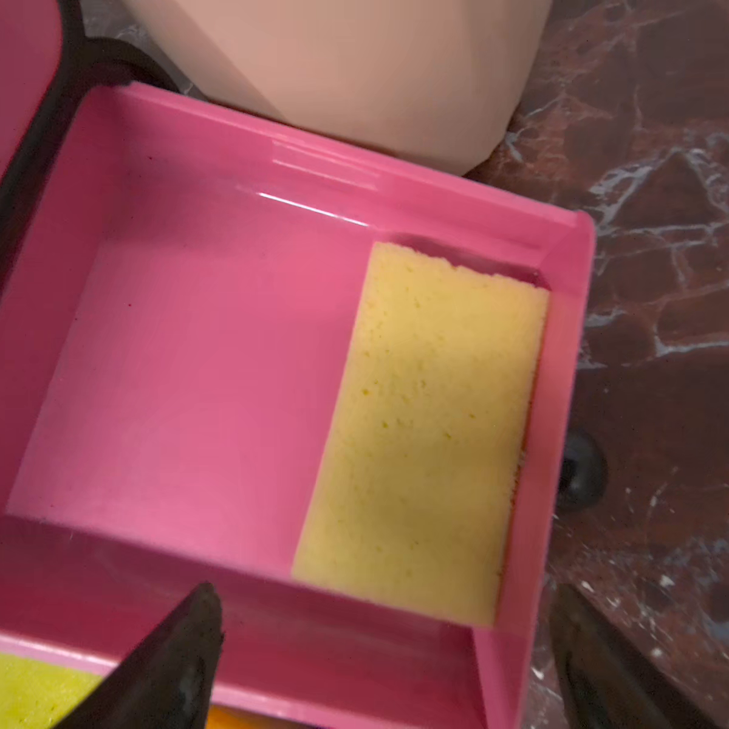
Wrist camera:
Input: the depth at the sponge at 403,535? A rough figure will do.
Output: I'd estimate 14 cm.
